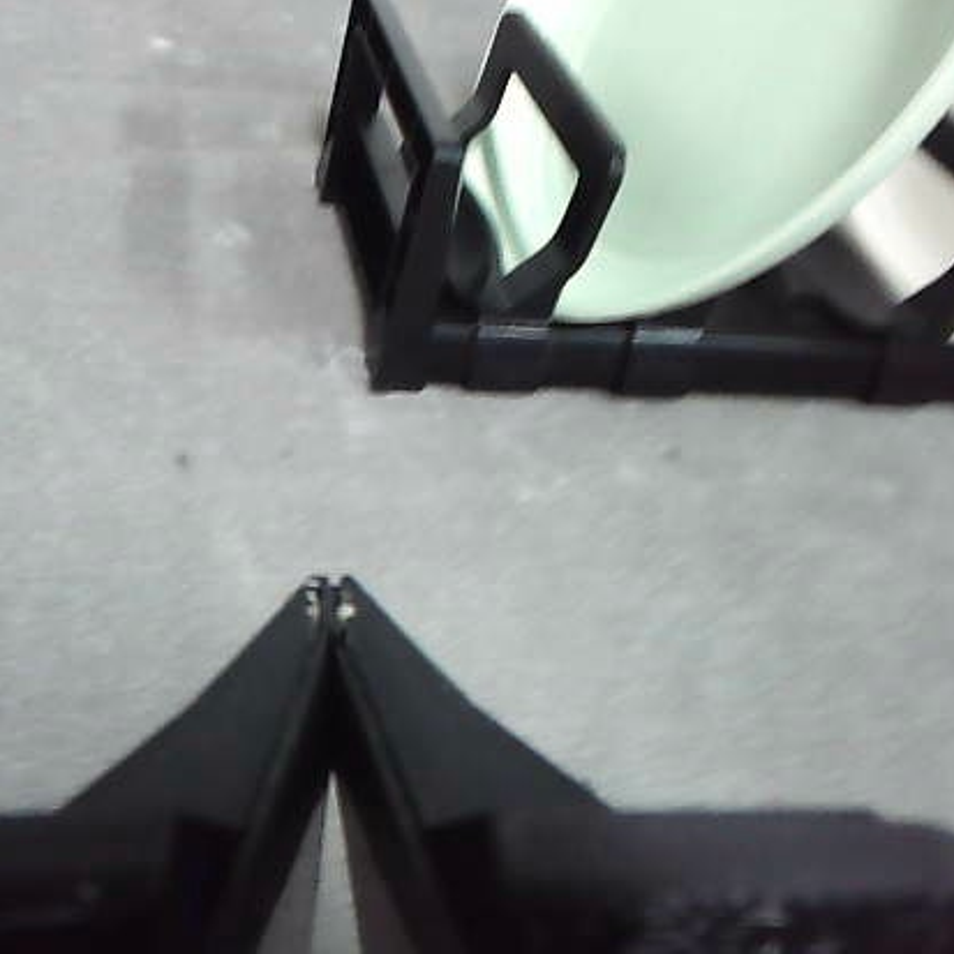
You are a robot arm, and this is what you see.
Prompt: What is the fingertip distance to the green plate @ (749, 63) (cm)? Format: JSON
Response: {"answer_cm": 25.6}

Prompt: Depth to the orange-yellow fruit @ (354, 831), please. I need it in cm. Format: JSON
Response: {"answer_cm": null}

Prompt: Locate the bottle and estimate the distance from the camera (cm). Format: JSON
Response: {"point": null, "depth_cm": null}

